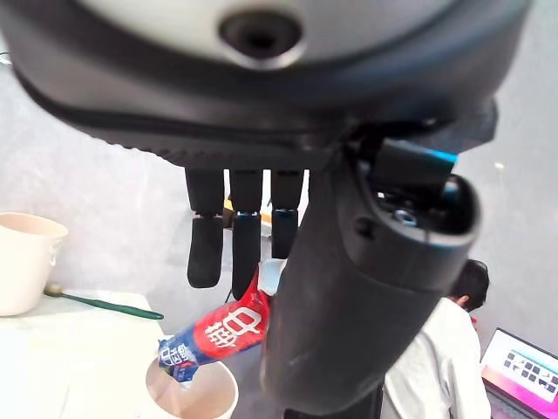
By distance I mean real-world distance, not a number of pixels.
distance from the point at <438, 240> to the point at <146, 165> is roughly 0.485 m
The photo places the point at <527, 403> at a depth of 0.860 m.
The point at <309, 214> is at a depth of 0.072 m.
